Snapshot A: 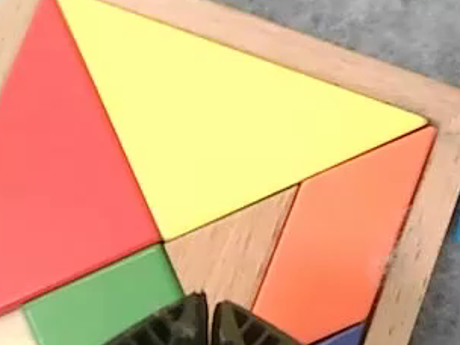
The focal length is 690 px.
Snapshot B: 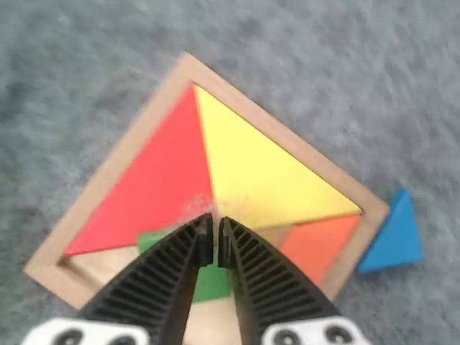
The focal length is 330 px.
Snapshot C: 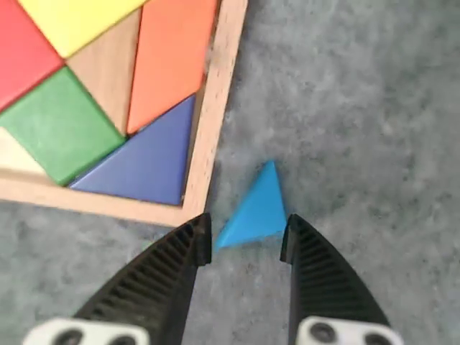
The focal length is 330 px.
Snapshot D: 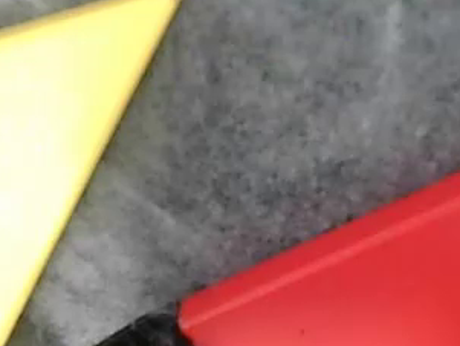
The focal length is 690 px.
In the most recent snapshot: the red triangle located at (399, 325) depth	11 centimetres
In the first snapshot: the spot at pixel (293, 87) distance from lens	17 centimetres
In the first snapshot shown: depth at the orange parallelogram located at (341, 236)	16 centimetres
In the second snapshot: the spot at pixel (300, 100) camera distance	17 centimetres
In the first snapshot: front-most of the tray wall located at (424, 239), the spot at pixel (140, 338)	the spot at pixel (140, 338)
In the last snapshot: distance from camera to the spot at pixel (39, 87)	9 centimetres
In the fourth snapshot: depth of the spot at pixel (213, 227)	11 centimetres
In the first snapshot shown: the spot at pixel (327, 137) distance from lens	16 centimetres
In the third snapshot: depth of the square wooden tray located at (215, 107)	14 centimetres
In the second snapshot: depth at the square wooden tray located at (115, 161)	15 centimetres
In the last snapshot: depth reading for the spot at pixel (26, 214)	10 centimetres
